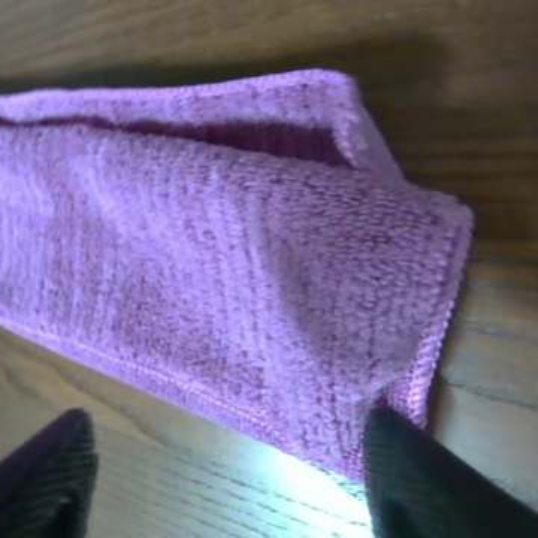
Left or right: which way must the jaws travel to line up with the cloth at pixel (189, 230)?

left

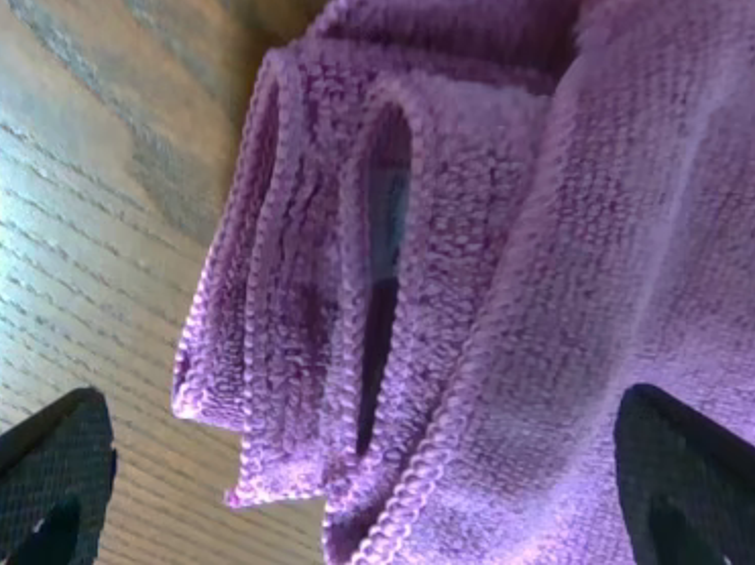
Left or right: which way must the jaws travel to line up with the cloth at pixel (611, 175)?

right

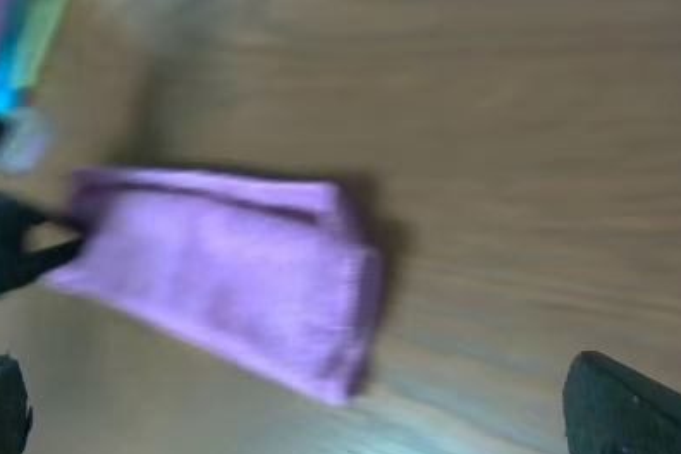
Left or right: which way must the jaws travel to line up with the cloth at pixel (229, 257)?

left

